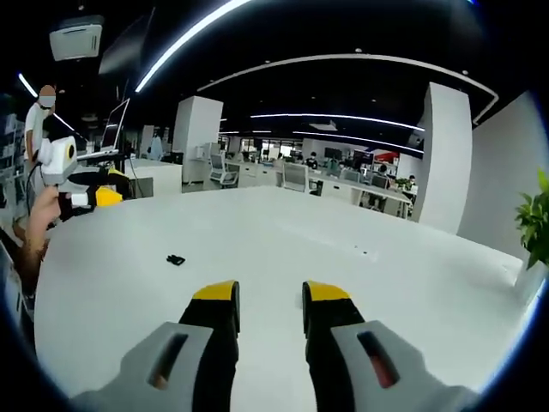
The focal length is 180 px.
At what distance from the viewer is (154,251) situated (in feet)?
0.90

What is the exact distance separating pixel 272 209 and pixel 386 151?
185.58 inches

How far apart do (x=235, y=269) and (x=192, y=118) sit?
5.00 metres

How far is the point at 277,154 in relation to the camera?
468.0 cm

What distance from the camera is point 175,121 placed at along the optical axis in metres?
4.44

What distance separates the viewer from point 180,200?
0.61m

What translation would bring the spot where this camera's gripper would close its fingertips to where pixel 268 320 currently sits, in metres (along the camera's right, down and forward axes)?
(-0.017, 0.082, 0.056)

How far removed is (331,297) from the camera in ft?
0.28

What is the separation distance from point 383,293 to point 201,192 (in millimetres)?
786

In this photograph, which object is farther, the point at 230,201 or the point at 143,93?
the point at 143,93

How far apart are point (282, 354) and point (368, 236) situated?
0.47m

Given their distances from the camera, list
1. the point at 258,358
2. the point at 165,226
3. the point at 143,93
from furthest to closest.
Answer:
the point at 143,93, the point at 165,226, the point at 258,358

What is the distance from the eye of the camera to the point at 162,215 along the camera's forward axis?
44.7cm

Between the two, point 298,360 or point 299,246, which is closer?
point 298,360

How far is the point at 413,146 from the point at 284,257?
17.224 feet

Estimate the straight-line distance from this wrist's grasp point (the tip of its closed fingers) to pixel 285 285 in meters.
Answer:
0.15

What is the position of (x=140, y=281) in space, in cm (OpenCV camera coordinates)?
(-19.1, 10.9, 19.1)

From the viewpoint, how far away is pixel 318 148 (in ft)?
15.01

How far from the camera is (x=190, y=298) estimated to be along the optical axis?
19.3 cm

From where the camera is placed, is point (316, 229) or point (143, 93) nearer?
point (316, 229)

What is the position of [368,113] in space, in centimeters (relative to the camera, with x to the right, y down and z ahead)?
(233.6, -225.1, 360.8)

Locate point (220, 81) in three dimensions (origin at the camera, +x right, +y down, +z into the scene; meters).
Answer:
(-1.219, -2.805, 3.303)

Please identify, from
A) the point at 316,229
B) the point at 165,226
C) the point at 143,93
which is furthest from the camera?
the point at 143,93

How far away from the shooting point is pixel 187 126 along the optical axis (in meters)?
4.15

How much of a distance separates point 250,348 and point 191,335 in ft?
0.42

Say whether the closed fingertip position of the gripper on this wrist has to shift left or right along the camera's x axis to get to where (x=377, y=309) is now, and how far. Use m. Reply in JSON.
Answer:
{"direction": "right", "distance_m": 0.143}

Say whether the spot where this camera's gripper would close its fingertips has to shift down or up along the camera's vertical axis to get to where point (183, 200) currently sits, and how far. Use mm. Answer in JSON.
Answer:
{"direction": "up", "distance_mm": 73}
